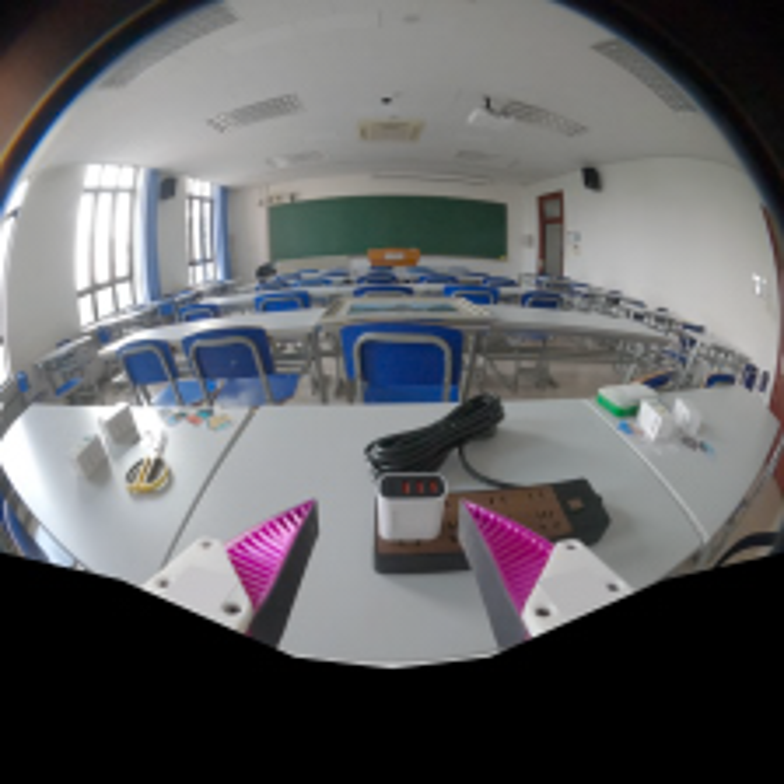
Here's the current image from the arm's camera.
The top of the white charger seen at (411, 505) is 8 centimetres above the table.
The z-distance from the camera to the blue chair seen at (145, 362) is 97 centimetres.
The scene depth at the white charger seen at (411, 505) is 21 centimetres.
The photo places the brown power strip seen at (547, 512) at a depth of 24 centimetres.
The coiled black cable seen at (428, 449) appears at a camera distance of 33 centimetres.
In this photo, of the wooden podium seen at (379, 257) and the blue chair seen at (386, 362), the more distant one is the wooden podium.
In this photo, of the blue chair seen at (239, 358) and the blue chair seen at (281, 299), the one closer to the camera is the blue chair seen at (239, 358).
